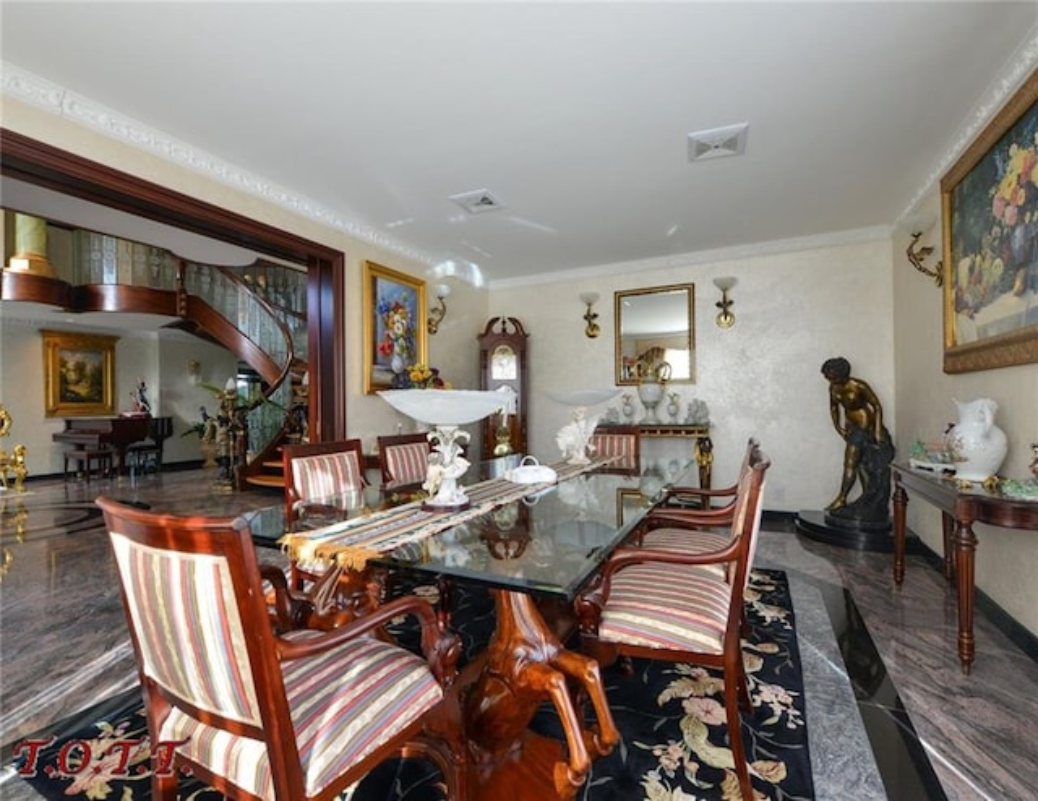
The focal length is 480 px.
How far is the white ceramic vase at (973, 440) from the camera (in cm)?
222.3
